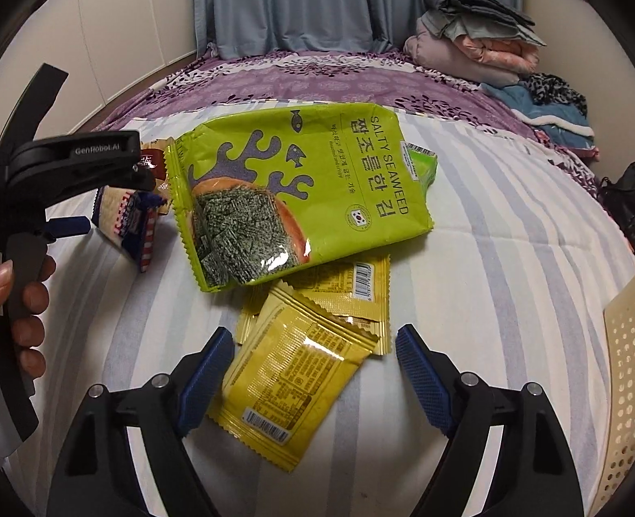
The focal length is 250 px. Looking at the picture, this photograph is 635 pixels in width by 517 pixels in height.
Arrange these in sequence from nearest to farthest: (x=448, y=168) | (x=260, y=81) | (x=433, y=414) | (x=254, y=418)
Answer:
(x=433, y=414)
(x=254, y=418)
(x=448, y=168)
(x=260, y=81)

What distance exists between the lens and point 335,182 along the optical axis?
12.1 centimetres

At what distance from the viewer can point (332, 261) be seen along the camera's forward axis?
0.13 metres

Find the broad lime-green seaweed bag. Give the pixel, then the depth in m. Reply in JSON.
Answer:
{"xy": [299, 193], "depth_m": 0.117}

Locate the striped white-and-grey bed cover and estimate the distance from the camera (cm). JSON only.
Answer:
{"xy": [498, 245], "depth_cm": 15.4}

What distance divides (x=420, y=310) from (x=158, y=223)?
7.99 inches

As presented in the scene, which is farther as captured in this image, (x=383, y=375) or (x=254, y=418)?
(x=383, y=375)

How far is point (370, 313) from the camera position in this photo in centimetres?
11.5

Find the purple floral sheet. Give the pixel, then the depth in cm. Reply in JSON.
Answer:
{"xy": [315, 80], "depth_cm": 63.5}

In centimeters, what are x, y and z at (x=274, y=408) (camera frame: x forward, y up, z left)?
(8.9, -6.2, 1.7)

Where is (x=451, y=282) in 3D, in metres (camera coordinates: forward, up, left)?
(0.138, -0.015, -0.082)

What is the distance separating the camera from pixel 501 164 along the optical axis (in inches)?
9.50

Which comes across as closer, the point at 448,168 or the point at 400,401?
the point at 400,401

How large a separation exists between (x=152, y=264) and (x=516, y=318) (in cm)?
25.1

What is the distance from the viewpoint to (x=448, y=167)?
0.22 m

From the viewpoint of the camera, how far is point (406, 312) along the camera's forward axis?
0.13 meters

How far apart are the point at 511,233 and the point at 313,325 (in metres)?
0.18

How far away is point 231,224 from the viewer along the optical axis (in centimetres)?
10.7

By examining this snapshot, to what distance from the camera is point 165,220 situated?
179 millimetres

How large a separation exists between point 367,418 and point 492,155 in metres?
0.34
